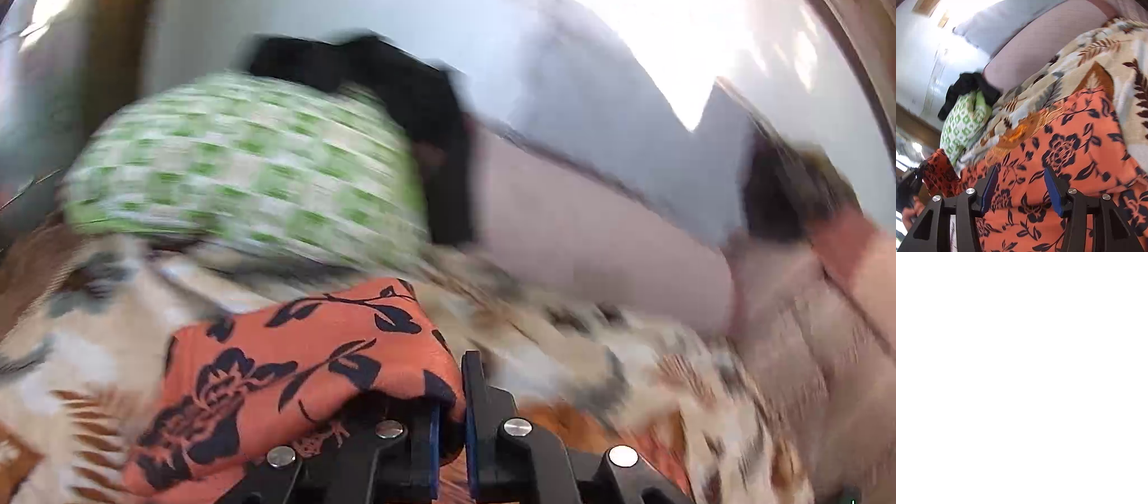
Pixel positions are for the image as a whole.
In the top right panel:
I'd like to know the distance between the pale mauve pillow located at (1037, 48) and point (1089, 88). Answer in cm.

31.8 cm.

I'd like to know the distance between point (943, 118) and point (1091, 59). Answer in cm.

84.5 cm.

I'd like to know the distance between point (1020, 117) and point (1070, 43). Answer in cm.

36.7 cm.

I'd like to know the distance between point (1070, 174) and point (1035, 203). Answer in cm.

7.5 cm.

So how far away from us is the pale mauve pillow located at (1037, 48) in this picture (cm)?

42.8 cm.

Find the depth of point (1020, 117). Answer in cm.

38.3 cm.

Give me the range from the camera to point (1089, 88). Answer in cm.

24.1 cm.

